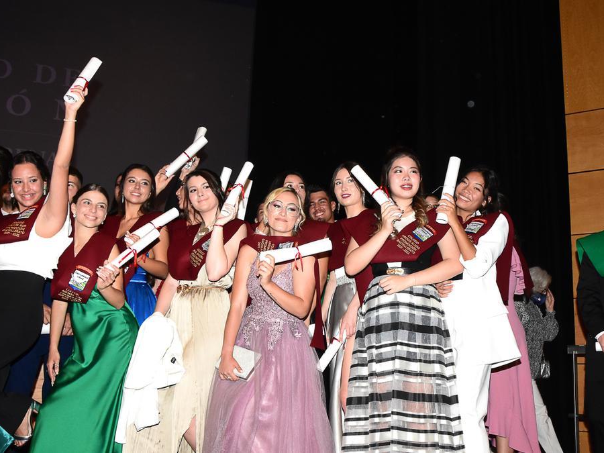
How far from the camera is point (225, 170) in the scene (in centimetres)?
374

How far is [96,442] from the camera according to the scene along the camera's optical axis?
3.06 meters

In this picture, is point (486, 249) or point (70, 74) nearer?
point (486, 249)

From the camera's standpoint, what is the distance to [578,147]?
5.30 meters

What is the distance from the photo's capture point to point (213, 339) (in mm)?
3305

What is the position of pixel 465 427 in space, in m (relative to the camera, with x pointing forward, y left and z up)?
(2.93, -0.69, -0.86)

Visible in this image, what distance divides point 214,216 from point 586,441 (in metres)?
3.32

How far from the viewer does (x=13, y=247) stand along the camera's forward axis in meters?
3.06

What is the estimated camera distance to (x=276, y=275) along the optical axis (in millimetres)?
3088

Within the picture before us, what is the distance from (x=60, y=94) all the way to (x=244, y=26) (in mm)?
1732

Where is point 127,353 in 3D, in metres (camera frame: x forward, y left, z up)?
(3.20, 0.82, -0.59)

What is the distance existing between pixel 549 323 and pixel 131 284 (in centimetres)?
274

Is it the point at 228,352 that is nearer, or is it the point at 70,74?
the point at 228,352

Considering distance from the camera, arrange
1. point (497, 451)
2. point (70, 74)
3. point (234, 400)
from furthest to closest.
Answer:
point (70, 74) → point (497, 451) → point (234, 400)

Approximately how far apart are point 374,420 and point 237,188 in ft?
4.00

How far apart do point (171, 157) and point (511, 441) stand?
339cm

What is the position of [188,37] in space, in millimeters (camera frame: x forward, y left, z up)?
(5888, 979, 1629)

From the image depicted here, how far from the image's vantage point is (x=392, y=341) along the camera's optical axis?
2.82 m

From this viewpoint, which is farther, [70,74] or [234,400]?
[70,74]

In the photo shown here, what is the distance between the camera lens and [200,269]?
3403mm

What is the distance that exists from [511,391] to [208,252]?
1.78 metres

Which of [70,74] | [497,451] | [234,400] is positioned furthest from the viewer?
[70,74]

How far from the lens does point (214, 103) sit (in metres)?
5.89
